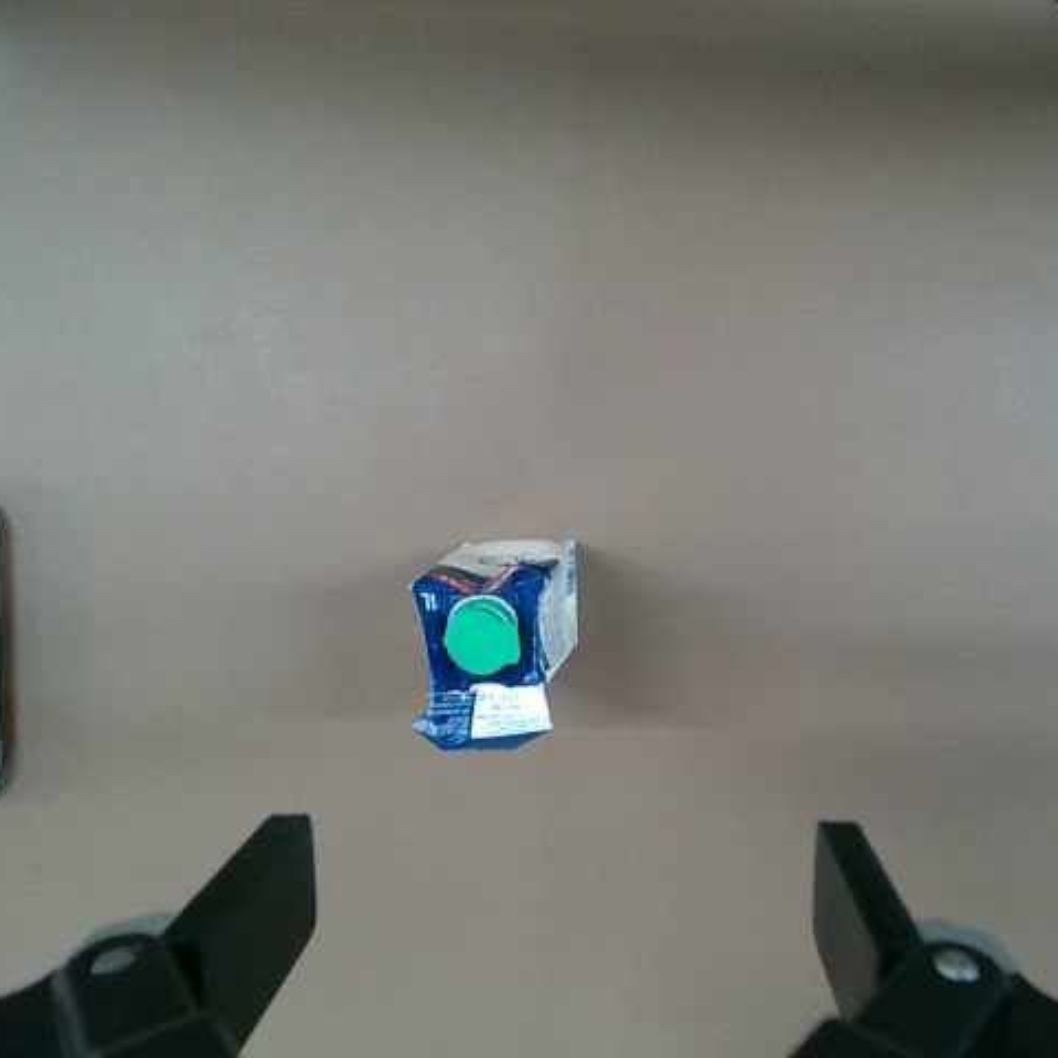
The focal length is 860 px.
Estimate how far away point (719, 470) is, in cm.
55.6
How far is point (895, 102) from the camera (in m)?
0.537
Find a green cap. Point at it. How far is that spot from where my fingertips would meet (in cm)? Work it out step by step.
Where the fingertips would meet: at (573, 843), depth ≈ 16.4 cm
Green cap: at (483, 638), depth ≈ 36.8 cm
Ahead = object depth - fingertip depth = 36.8 - 16.4 = 20.4 cm
Right of the fingertips ≈ -5.2 cm
Down from the fingertips ≈ -1.4 cm
Straight-line distance = sqrt(ahead^2 + right^2 + down^2) = sqrt(20.4^2 + (-5.2)^2 + (-1.4)^2) = 21.1 cm
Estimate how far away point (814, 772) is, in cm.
57.2
